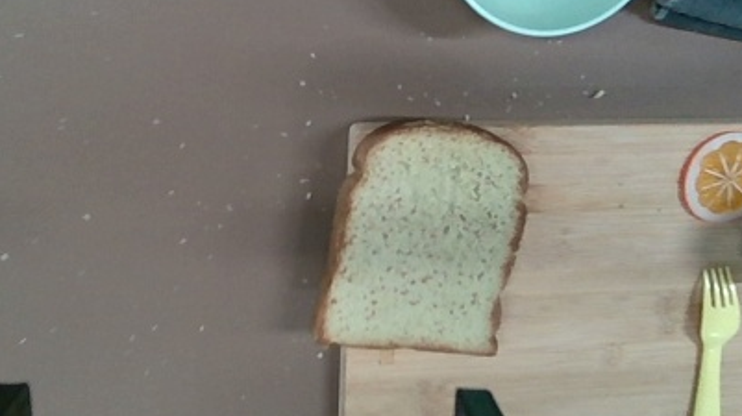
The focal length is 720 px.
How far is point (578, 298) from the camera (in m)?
0.452
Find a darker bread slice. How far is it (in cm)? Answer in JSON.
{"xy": [430, 217], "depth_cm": 40.6}
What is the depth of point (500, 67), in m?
0.418
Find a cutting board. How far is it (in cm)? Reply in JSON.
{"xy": [591, 374], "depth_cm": 47.1}
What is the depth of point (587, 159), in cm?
42.5
